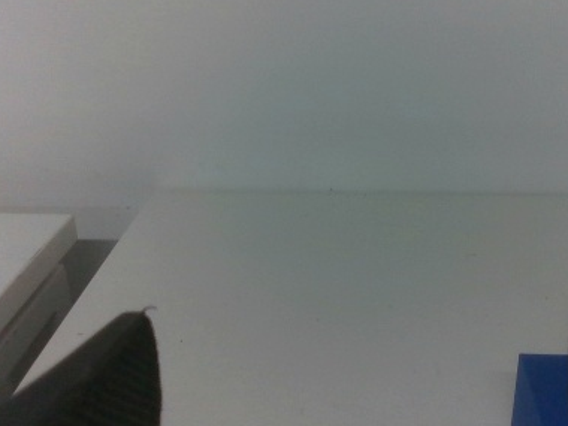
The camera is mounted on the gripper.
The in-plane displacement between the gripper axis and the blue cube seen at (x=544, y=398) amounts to 3.7 in right and 5.6 in down.
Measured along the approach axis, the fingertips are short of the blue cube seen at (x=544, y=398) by 6.6 in.
